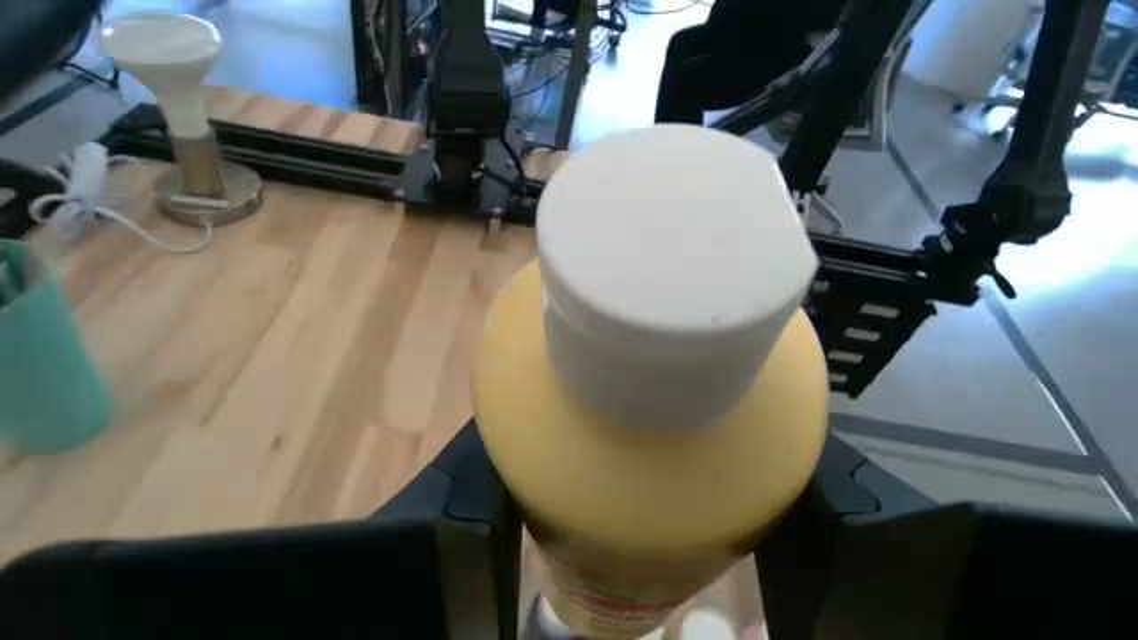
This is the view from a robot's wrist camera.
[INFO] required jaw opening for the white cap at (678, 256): 2.5 cm
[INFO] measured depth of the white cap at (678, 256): 5.3 cm
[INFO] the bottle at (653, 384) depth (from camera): 5.7 cm
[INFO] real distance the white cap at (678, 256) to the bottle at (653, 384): 1.3 cm
